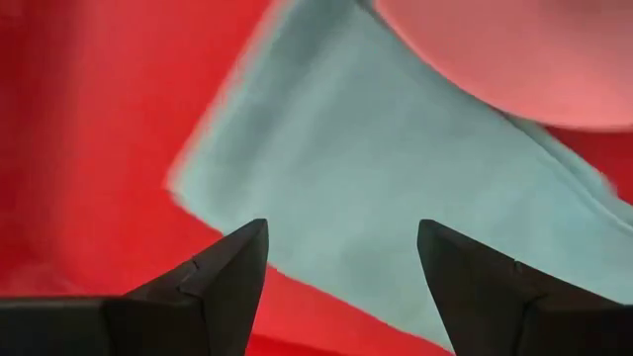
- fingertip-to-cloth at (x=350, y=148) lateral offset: 0.3 centimeters to the right.
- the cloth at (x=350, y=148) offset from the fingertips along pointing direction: 3.8 centimeters.
